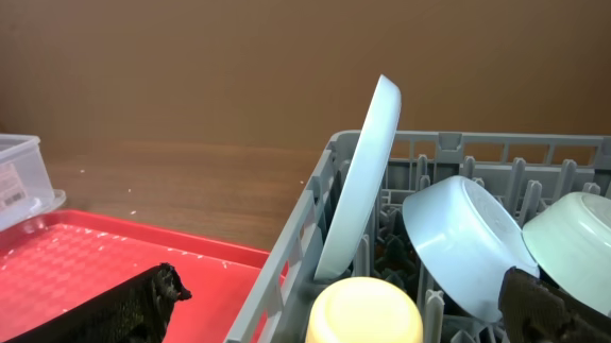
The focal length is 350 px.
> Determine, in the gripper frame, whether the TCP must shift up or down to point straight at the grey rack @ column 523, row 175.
down
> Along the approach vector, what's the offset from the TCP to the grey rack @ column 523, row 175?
30.2 centimetres
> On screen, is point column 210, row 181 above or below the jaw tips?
above
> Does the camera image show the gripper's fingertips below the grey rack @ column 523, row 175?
yes
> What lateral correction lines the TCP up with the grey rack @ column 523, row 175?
22.5 centimetres right
